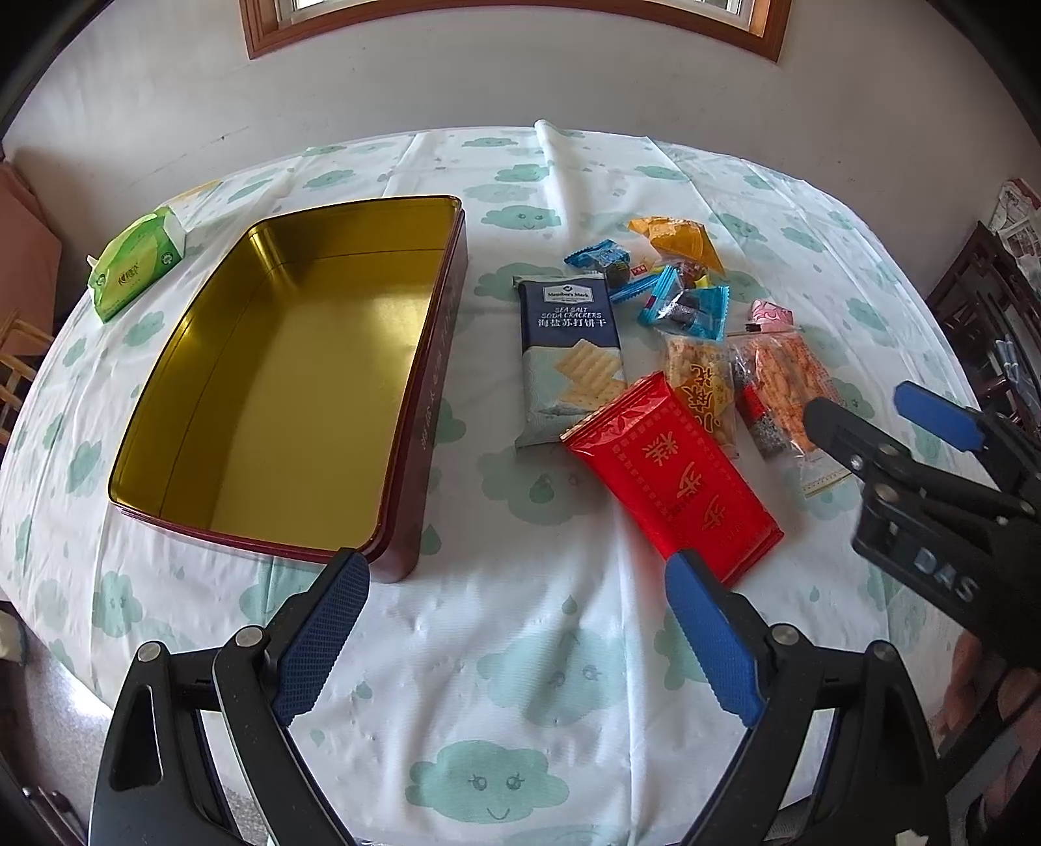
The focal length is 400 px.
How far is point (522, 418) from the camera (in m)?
0.209
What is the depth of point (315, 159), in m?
0.393
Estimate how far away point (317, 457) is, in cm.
19.5
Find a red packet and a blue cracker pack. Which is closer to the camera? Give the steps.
Red packet: pixel (645, 444), depth ~ 17.5 cm
Blue cracker pack: pixel (569, 336), depth ~ 21.5 cm
Depths: 17.5 < 21.5
Closer to the camera: red packet
